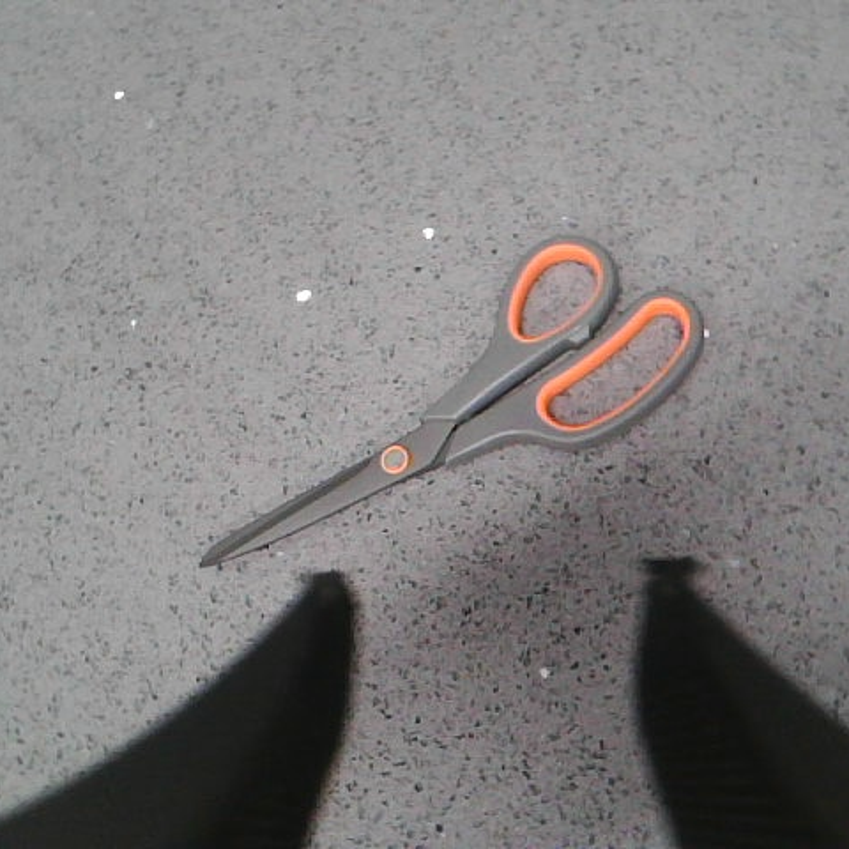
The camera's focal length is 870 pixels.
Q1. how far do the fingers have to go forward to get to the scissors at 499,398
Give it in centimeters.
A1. Looks like 20.4 centimeters.

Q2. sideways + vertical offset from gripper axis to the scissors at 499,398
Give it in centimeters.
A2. Shift 0.3 centimeters right and 4.5 centimeters down.

